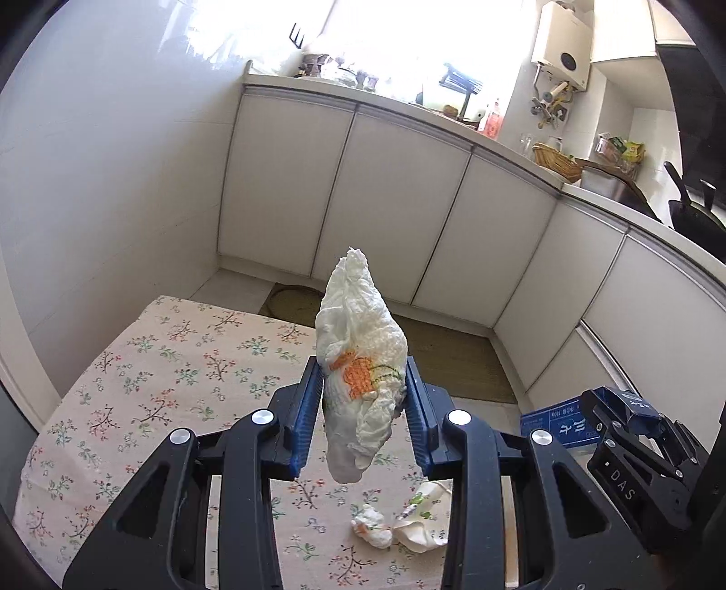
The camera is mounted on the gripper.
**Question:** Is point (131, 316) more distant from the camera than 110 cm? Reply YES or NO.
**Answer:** NO.

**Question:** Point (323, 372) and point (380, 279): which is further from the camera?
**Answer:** Point (380, 279).

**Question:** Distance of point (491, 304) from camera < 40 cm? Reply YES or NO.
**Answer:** NO.

